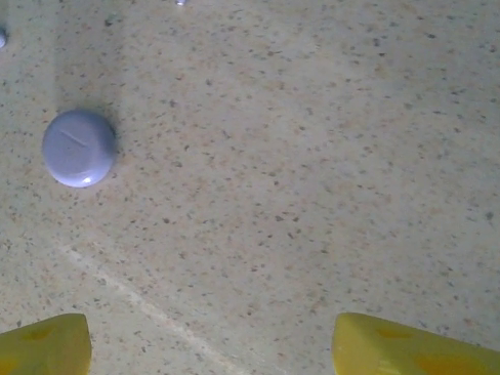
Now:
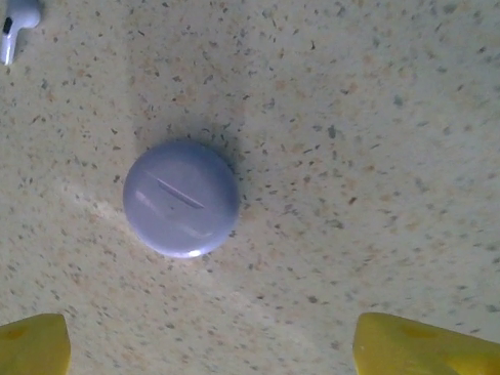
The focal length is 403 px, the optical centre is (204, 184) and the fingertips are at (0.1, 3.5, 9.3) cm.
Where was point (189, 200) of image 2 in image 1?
[79, 142]
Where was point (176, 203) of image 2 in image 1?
[71, 145]
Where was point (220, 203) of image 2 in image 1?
[98, 144]
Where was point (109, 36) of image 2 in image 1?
[45, 51]
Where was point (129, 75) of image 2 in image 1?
[55, 74]
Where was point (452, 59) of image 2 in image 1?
[235, 56]
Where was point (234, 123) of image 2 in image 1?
[115, 101]
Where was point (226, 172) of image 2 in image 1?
[107, 128]
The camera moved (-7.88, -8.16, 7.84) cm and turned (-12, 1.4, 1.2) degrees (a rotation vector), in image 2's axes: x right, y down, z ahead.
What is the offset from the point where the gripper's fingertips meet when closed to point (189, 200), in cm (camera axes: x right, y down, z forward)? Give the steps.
Same point in image 1: (79, 142)
Lens distortion: small
With the camera's turn undone = (79, 142) rotated by (12, -1.4, -1.2) degrees = (60, 56)
Parallax in y = 56 - 200 = -144 px
Pixels from centre = 56 - 184 = -128 px
Depth = (focal length * move down - pixels from centre * move ahead) / parallax = (403 * (-8.16) - (-128) * 7.84) / (-144) = (-3288.48 - (-1003.52)) / (-144) = -2284.96 / (-144) = 15.9 cm
Right of the camera = (x - centre x) * depth / focal length = (189 - 204) * 15.9 / 403 = -0.6 cm
Down from the camera = (y - centre y) * depth / focal length = (200 - 184) * 15.9 / 403 = 0.6 cm
From the fingertips = (right, down, depth) - fingertips = (-0.6, 0.6, 15.9) - (0.1, 3.5, 9.3) = (-0.7, -2.9, 6.6) cm
If I closed now, would that point be between the fingertips? no
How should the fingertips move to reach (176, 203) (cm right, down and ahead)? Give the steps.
Same point in image 1: (71, 145)
Lens distortion: small
With the camera's turn undone = (71, 145) rotated by (12, -1.4, -1.2) degrees = (52, 59)
Parallax in y = 59 - 203 = -144 px
Pixels from centre = 59 - 184 = -125 px
Depth = (focal length * move down - pixels from centre * move ahead) / parallax = (403 * (-8.16) - (-125) * 7.84) / (-144) = (-3288.48 - (-980)) / (-144) = -2308.48 / (-144) = 16.0 cm
Right of the camera = (x - centre x) * depth / focal length = (176 - 204) * 16.0 / 403 = -1.1 cm
Down from the camera = (y - centre y) * depth / focal length = (203 - 184) * 16.0 / 403 = 0.8 cm
From the fingertips = (right, down, depth) - fingertips = (-1.1, 0.8, 16.0) - (0.1, 3.5, 9.3) = (-1.2, -2.7, 6.7) cm
If I closed now, would that point be between the fingertips? no
